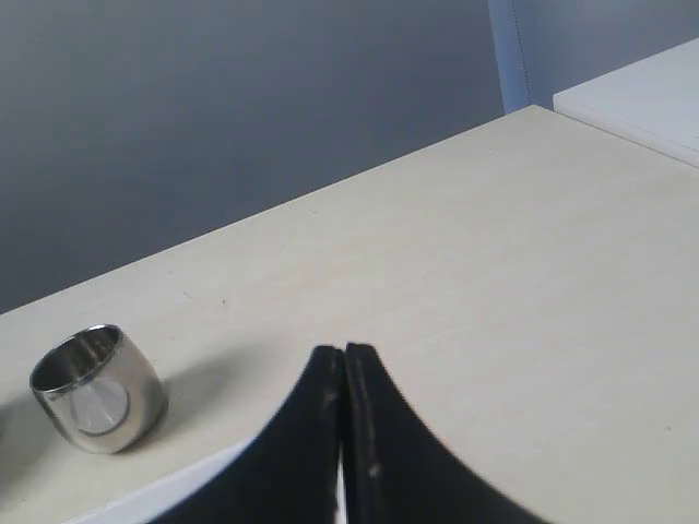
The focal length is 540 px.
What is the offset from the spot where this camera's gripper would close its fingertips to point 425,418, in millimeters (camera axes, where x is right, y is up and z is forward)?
(49, -80, 218)

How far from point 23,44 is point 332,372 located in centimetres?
78.7

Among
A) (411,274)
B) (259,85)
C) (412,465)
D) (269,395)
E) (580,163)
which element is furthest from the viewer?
(259,85)

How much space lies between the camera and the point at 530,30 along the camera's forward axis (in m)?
0.840

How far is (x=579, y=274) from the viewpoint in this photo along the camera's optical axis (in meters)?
0.402

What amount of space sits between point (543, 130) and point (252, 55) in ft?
1.348

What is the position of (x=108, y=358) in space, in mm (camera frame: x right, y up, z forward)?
(-162, -81, 368)

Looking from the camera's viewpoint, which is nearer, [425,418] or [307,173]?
[425,418]

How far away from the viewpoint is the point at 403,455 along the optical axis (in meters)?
0.075

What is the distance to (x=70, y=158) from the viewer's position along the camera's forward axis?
78.0 cm

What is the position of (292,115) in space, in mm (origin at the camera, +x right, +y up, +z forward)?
(-85, 188, 813)

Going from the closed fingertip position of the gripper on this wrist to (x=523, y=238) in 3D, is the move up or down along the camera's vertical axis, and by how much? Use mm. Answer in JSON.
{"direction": "up", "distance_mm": 33}

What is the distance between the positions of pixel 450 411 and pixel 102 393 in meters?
0.232

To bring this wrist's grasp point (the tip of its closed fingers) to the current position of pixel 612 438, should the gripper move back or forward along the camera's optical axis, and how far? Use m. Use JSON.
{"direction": "forward", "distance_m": 0.171}

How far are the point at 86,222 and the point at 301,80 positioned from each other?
391 millimetres

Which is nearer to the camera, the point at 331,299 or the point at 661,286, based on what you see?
the point at 661,286

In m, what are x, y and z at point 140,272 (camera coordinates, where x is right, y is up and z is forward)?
(-0.246, -0.039, 0.640)

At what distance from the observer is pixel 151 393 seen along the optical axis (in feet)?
1.312

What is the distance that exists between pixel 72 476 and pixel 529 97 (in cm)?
82.9

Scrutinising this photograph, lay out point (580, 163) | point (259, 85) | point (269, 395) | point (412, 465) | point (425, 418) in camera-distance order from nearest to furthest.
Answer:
point (412, 465)
point (425, 418)
point (269, 395)
point (580, 163)
point (259, 85)

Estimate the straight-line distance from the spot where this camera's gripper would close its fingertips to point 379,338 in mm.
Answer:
296

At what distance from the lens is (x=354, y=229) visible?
1.848 feet

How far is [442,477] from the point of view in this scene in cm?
6.9

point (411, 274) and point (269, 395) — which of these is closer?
point (269, 395)

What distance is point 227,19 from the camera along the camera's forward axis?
2.422ft

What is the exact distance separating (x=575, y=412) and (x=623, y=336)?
6.7cm

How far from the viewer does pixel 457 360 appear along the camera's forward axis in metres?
0.370
